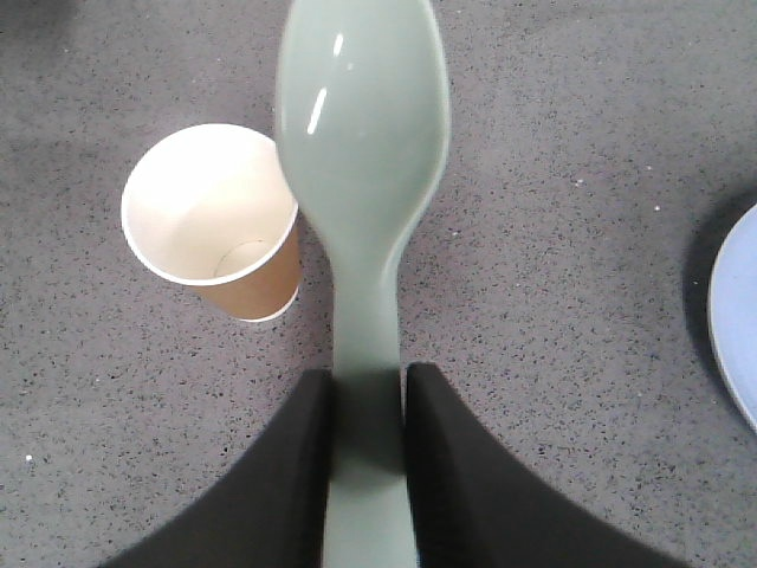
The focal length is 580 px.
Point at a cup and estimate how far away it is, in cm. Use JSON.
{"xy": [208, 206], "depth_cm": 36.3}
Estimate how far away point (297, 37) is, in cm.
15.8
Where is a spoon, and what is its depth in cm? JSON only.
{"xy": [361, 82], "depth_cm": 15.7}
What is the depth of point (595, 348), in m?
0.393
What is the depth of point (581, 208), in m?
0.432
